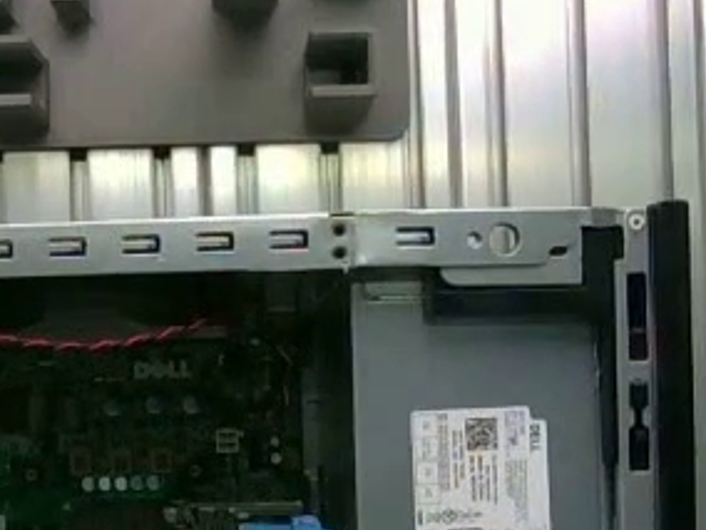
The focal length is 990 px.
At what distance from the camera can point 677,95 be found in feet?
1.63

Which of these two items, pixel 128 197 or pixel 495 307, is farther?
pixel 128 197

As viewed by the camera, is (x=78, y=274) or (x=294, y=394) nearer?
(x=78, y=274)

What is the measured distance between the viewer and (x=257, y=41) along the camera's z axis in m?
0.47

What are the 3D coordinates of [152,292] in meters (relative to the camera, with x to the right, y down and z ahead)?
(-0.063, 0.009, 0.305)

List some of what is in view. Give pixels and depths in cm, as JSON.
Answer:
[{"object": "motherboard", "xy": [50, 516], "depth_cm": 43.0}, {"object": "grey power supply", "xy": [478, 516], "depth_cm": 30.8}]

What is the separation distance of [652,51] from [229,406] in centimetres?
26.2

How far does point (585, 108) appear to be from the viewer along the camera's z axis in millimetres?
491

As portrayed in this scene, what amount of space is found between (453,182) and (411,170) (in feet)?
0.07

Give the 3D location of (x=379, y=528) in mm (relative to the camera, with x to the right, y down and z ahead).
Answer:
(8, 83, 305)

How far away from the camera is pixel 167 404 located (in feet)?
1.44

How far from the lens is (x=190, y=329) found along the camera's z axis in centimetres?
30.3

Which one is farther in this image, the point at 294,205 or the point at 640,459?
the point at 294,205

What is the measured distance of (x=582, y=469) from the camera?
1.025ft

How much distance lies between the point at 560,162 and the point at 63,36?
0.24 metres

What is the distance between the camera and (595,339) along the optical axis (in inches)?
12.45

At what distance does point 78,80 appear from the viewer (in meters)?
0.46

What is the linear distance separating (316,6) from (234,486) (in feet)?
0.75
